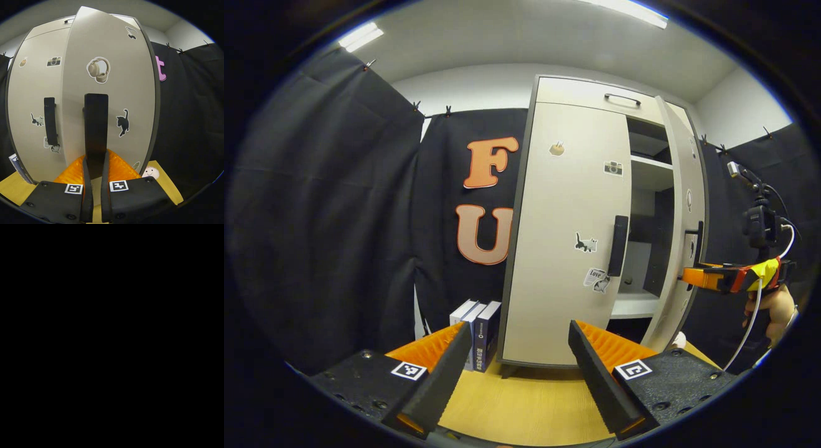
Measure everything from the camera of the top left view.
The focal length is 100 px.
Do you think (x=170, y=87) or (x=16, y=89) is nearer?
(x=16, y=89)

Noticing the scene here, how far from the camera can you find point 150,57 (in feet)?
0.576

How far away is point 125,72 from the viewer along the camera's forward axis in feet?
0.537

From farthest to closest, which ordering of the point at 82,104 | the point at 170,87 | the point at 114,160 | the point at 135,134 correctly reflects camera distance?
1. the point at 170,87
2. the point at 135,134
3. the point at 82,104
4. the point at 114,160

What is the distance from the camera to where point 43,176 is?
15.7cm

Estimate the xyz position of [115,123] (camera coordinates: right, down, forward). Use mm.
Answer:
(7, 21, 165)

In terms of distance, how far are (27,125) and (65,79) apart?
13.0cm

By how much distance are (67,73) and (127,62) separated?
0.361 ft

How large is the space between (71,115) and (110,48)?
0.153m

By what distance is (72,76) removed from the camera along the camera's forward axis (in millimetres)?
134

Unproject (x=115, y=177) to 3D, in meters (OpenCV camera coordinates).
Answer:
(0.007, 0.075, 0.080)

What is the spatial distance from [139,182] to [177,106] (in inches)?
34.46

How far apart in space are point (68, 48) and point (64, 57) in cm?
2.4

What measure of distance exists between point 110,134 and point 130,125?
3.9 cm

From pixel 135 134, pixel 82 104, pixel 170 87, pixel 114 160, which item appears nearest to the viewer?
pixel 114 160

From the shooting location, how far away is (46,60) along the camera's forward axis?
13.7 centimetres

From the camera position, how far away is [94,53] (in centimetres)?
14.2

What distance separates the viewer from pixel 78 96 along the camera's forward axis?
0.141m

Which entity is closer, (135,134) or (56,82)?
(56,82)

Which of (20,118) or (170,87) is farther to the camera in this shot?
(170,87)

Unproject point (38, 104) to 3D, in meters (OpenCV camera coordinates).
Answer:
(-0.130, -0.015, 0.142)

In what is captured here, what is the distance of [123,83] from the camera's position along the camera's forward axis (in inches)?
6.44

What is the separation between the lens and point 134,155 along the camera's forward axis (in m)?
0.183
